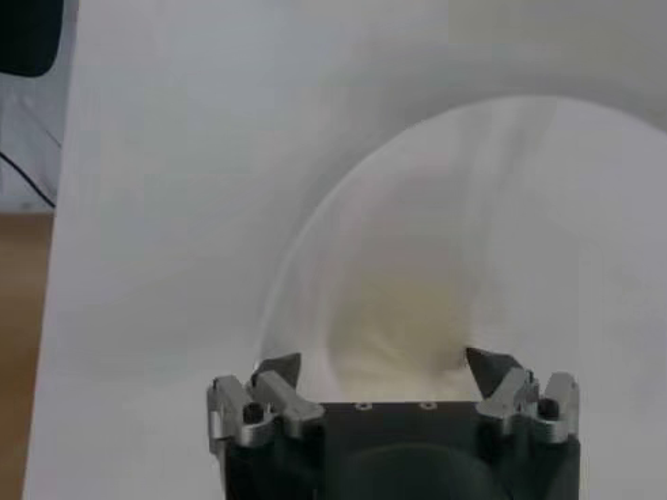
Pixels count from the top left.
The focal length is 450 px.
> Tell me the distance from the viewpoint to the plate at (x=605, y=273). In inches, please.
Estimated at 10 in.
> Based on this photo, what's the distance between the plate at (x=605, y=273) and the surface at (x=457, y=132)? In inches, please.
About 5 in, straight-line.
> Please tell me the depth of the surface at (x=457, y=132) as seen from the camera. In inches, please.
9 in from the camera.
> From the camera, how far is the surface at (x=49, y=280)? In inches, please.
About 10 in.
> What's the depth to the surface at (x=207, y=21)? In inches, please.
Roughly 10 in.
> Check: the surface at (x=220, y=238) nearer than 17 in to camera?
Yep.
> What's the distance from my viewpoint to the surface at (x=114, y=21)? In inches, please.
Approximately 10 in.
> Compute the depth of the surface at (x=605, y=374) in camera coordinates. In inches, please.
It's roughly 10 in from the lens.
